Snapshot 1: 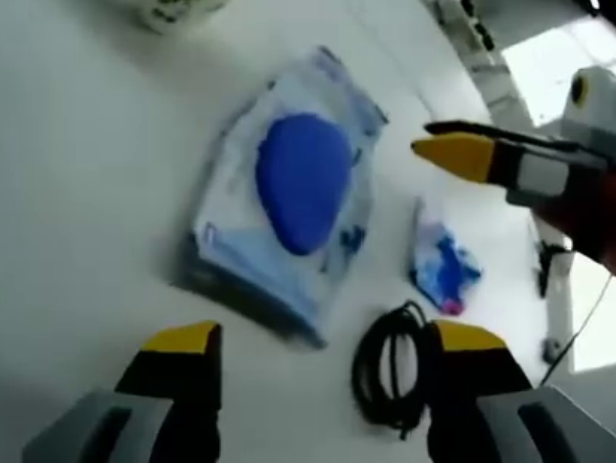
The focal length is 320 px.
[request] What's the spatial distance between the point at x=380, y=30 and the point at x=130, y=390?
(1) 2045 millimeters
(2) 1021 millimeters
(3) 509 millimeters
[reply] 3
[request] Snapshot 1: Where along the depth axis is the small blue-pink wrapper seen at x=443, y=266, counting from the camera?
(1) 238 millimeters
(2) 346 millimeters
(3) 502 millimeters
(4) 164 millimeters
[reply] 2
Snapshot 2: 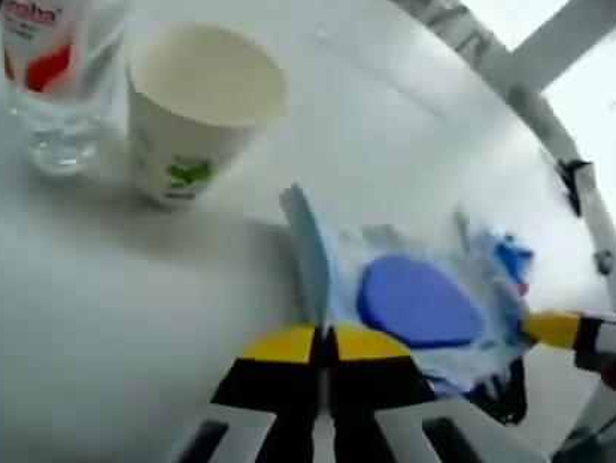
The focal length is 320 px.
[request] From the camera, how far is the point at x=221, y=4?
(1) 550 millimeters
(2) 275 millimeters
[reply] 2
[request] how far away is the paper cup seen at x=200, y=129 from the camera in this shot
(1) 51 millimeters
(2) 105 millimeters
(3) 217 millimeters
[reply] 2
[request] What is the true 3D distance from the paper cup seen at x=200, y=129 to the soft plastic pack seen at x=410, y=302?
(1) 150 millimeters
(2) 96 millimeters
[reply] 1
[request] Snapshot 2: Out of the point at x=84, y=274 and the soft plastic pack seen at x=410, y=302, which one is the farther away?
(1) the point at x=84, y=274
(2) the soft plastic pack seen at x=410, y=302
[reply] 2
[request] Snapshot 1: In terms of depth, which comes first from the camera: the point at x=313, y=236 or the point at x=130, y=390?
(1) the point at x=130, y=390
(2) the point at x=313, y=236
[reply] 1
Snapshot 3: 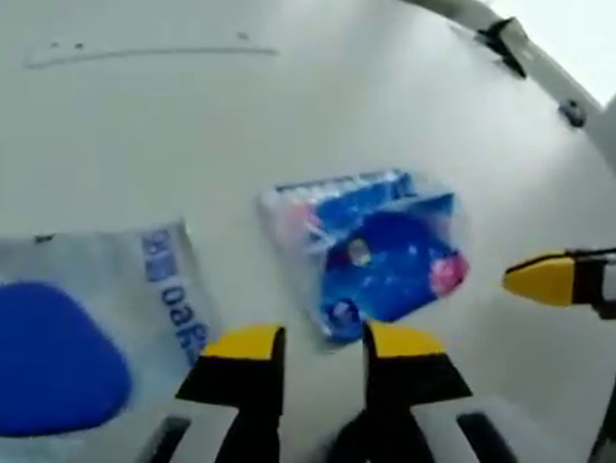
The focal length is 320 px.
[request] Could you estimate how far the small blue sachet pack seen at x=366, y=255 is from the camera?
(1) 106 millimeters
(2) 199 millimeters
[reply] 2
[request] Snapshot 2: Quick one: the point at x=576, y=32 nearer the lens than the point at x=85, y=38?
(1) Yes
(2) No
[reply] 2
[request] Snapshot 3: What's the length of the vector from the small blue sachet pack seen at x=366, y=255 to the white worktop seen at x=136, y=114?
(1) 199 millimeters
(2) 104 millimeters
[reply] 1
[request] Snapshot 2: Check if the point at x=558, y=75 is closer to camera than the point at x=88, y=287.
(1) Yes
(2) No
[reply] 2
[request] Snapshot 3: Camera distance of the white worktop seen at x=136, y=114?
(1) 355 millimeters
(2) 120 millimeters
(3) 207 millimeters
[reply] 3
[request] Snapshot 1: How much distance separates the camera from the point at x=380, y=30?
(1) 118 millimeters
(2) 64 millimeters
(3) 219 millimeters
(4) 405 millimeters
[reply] 4
